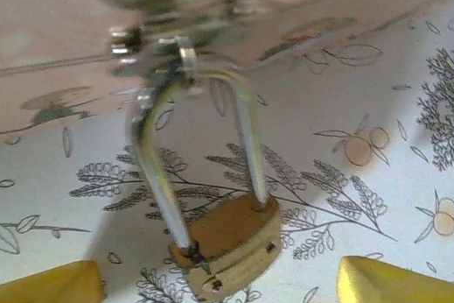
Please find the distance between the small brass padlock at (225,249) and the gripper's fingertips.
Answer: 0.3 in.
